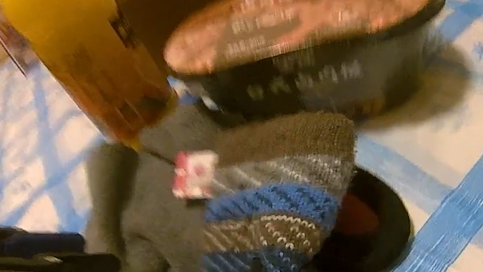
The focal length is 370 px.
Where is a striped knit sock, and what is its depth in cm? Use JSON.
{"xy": [283, 203], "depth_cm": 14.8}
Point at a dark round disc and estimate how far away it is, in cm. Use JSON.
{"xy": [374, 237], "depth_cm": 19.8}
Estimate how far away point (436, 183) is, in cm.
21.6
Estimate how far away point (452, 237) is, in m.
0.19
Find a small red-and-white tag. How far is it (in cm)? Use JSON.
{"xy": [194, 175], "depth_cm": 23.8}
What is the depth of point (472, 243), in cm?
18.3
